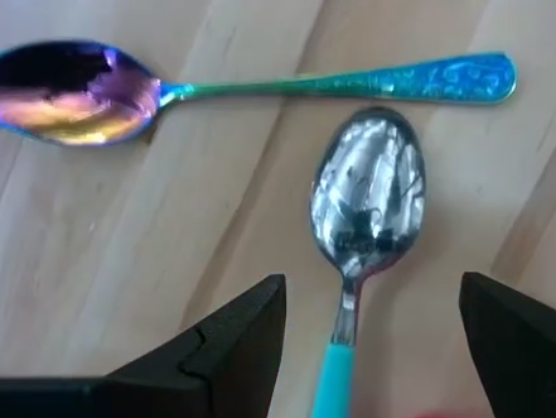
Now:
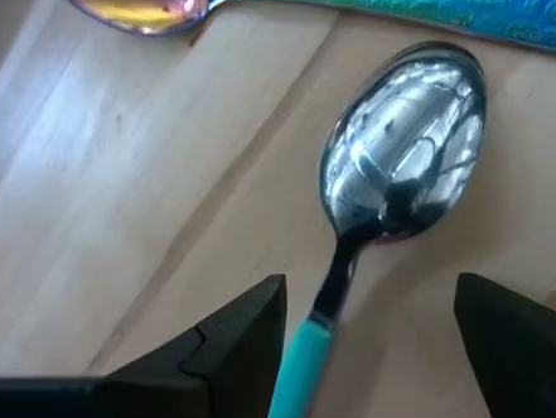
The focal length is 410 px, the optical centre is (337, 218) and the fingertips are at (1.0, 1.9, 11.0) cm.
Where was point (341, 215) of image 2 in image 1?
[336, 253]
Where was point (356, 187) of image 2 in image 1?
[342, 227]
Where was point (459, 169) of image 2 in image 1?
[412, 196]
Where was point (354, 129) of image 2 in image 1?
[327, 181]
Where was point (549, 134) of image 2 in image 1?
[462, 158]
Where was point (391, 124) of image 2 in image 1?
[351, 169]
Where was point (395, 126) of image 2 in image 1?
[354, 170]
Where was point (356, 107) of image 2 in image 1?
[322, 166]
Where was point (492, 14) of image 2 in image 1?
[407, 83]
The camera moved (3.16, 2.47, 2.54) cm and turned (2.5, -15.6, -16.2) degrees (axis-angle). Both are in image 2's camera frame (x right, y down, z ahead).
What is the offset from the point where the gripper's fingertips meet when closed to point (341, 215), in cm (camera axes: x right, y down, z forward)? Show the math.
In image 1: (336, 253)
Lens distortion: small
Without the rotation = (336, 253) rotated by (-2.5, 15.6, 16.2) degrees = (436, 287)
Disparity in x = 436 - 341 = 95 px
Pixels from centre = 436 - 337 = 99 px
Depth = (focal length * move right - pixels from centre * move ahead) / disparity = (410 * 3.16 - 99 * 2.54) / 95 = (1295.6 - 251.46) / 95 = 1044.14 / 95 = 11.0 cm
Right of the camera = (x - centre x) * depth / focal length = (341 - 337) * 11.0 / 410 = 0.1 cm
Down from the camera = (y - centre y) * depth / focal length = (215 - 218) * 11.0 / 410 = -0.1 cm
From the fingertips = (right, down, depth) - fingertips = (0.1, -0.1, 11.0) - (1.0, 1.9, 11.0) = (-0.9, -2.0, 0.0) cm
Would the fingertips close on that exact spot? no
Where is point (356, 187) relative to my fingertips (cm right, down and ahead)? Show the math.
In image 1: (342, 227)
Lens distortion: small
Without the rotation = (342, 227) rotated by (-2.5, 15.6, 16.2) degrees = (450, 263)
Disparity in x = 450 - 356 = 94 px
Pixels from centre = 450 - 337 = 113 px
Depth = (focal length * move right - pixels from centre * move ahead) / disparity = (410 * 3.16 - 113 * 2.54) / 94 = (1295.6 - 287.02) / 94 = 1008.58 / 94 = 10.7 cm
Right of the camera = (x - centre x) * depth / focal length = (356 - 337) * 10.7 / 410 = 0.5 cm
Down from the camera = (y - centre y) * depth / focal length = (187 - 218) * 10.7 / 410 = -0.8 cm
From the fingertips = (right, down, depth) - fingertips = (0.5, -0.8, 10.7) - (1.0, 1.9, 11.0) = (-0.5, -2.7, -0.3) cm
Would the fingertips close on that exact spot? no
